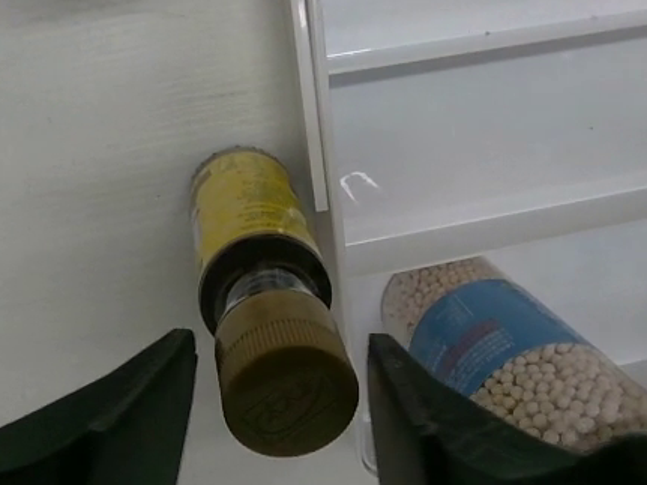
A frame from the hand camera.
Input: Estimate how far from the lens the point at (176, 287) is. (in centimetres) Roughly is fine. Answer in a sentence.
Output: The camera is separated from the point at (176, 287) by 26 cm.
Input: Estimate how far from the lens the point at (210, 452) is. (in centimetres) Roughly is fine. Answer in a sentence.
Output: The camera is separated from the point at (210, 452) by 30 cm.
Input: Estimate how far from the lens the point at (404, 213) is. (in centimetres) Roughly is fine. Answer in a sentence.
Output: The camera is separated from the point at (404, 213) by 27 cm.
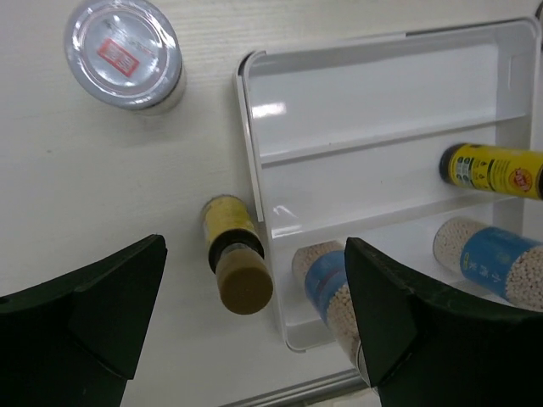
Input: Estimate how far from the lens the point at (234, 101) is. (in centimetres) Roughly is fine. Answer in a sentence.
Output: The camera is separated from the point at (234, 101) by 29 cm.
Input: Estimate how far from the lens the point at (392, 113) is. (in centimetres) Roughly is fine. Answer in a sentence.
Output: The camera is separated from the point at (392, 113) by 32 cm.
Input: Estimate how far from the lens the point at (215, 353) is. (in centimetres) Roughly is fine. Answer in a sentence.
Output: The camera is separated from the point at (215, 353) by 35 cm.
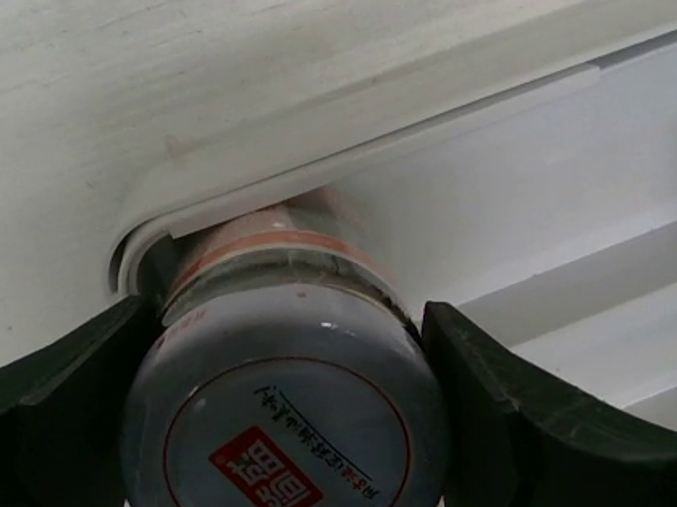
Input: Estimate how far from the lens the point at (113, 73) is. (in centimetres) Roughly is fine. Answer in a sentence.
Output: The camera is separated from the point at (113, 73) by 18 cm.
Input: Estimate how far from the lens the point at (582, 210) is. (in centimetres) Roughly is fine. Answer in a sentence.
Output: The camera is separated from the point at (582, 210) by 23 cm.
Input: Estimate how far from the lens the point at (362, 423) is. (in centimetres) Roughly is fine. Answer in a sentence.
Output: The camera is separated from the point at (362, 423) by 11 cm.
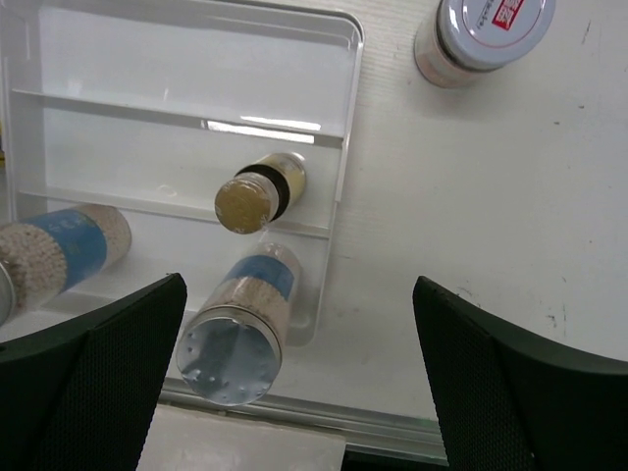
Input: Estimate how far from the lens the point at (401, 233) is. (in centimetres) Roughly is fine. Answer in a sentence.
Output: The camera is separated from the point at (401, 233) by 35 cm.
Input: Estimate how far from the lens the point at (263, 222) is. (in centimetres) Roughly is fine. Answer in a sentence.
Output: The camera is separated from the point at (263, 222) by 19 cm.
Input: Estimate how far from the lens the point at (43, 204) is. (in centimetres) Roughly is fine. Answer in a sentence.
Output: The camera is separated from the point at (43, 204) by 35 cm.
